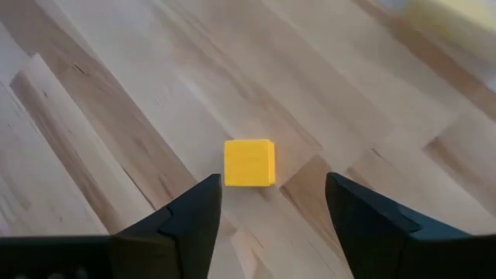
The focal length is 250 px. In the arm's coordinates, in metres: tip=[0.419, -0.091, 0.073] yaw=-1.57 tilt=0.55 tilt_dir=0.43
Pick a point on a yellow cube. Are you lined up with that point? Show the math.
Yellow cube: pixel (250, 153)
Going straight down, the gripper lands at: (293, 179)
Offset right in the picture ~ -0.024 m
Offset up in the picture ~ 0.016 m
Picture right, in the arm's axes = (cos(yaw), sin(yaw)) = (cos(-1.57), sin(-1.57)) = (0.001, -1.000)
Picture up, in the arm's axes = (-sin(yaw), cos(yaw)) = (1.000, 0.001)
Move = offset right * picture right + offset up * picture up = -0.024 * (0.001, -1.000) + 0.016 * (1.000, 0.001) = (0.016, 0.024) m
Target = tip + move = (0.419, -0.091) + (0.016, 0.024) = (0.435, -0.067) m
Distance to move = sqrt(0.016**2 + 0.024**2) = 0.029 m
Lined up (within 0.02 m)? 0.029 >= 0.02, so no
